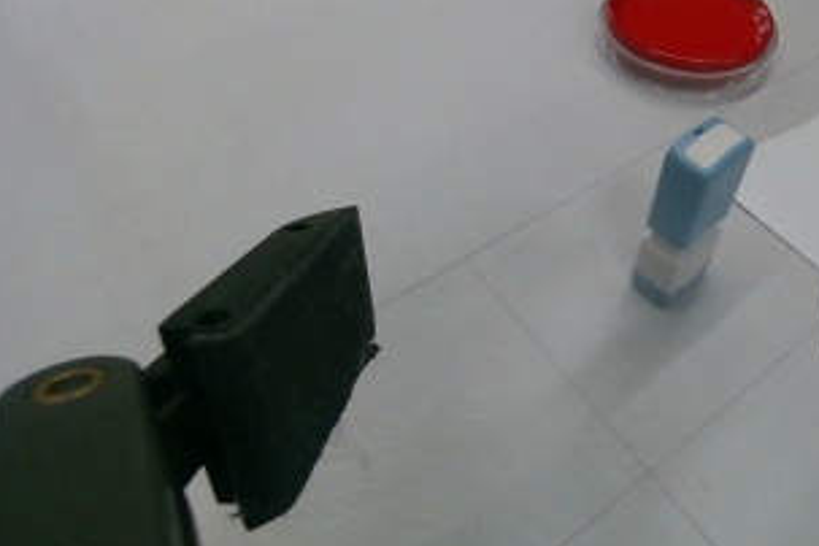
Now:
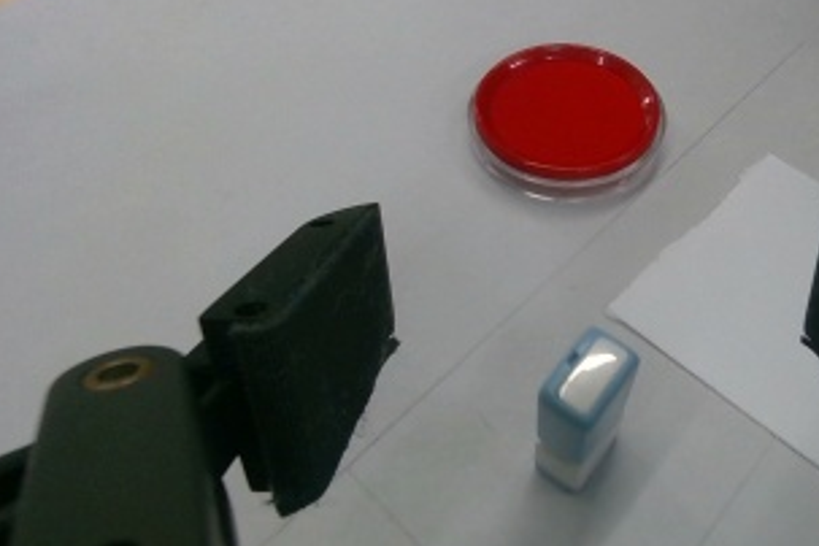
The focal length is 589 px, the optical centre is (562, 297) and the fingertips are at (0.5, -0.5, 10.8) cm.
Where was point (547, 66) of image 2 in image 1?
out of view
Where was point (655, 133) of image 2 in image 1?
[766, 50]
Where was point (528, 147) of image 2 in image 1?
[651, 38]
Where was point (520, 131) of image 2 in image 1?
[646, 27]
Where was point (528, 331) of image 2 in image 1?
[634, 184]
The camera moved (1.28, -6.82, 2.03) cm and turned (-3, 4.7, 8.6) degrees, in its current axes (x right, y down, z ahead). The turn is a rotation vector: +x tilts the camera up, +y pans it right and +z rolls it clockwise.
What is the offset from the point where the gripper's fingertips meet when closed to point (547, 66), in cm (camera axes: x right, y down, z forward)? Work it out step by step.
In image 1: out of view, so can't triangulate
Estimated depth ≈ 25.0 cm
Right of the camera = (x − centre x) × depth / focal length = (547 − 562) × 25.0 / 589 = -0.6 cm
Down from the camera = (y − centre y) × depth / focal length = (66 − 297) × 25.0 / 589 = -9.8 cm
Offset = (right, down, depth) − fingertips = (-0.6, -9.8, 25.0) − (0.5, -0.5, 10.8) = (-1.1, -9.3, 14.2) cm
Between the fingers? no
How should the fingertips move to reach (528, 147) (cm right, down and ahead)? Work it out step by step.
In image 1: (651, 38)
Lens distortion: small
Without the rotation = (651, 38) rotated by (3, -4.7, -8.6) degrees = (561, -5)
Parallax in y = -5 − 147 = -152 px
Pixels from centre = -5 − 297 = -302 px
Depth = (focal length × move down − pixels from centre × move ahead) / parallax = (589 × (-6.82) − (-302) × 2.03) / (-152) = (-4016.98 − (-613.06)) / (-152) = -3403.92 / (-152) = 22.4 cm
Right of the camera = (x − centre x) × depth / focal length = (528 − 562) × 22.4 / 589 = -1.3 cm
Down from the camera = (y − centre y) × depth / focal length = (147 − 297) × 22.4 / 589 = -5.7 cm
Offset = (right, down, depth) − fingertips = (-1.3, -5.7, 22.4) − (0.5, -0.5, 10.8) = (-1.8, -5.2, 11.6) cm
Between the fingers? no
